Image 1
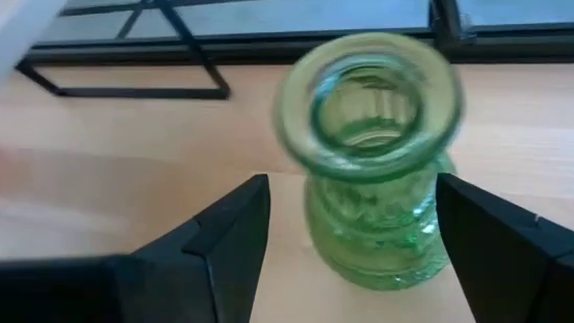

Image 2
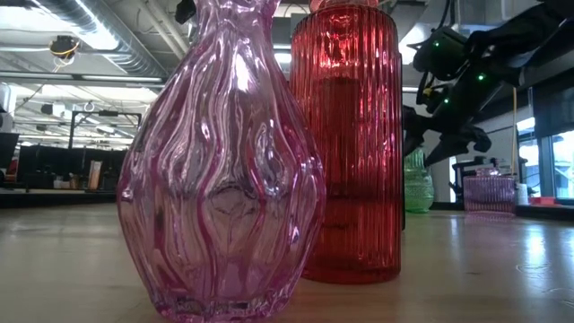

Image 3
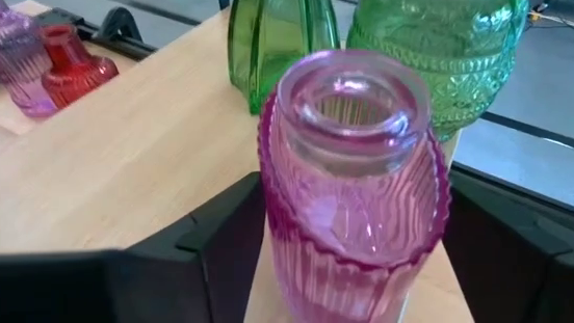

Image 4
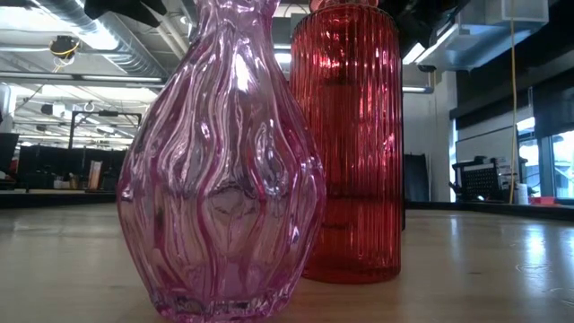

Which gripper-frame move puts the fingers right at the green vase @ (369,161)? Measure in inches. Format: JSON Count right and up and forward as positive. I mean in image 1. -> {"right_in": 0.1, "up_in": 0.8, "forward_in": -0.8}
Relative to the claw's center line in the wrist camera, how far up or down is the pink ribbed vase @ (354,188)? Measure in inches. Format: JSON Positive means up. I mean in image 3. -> {"up_in": 0.5}
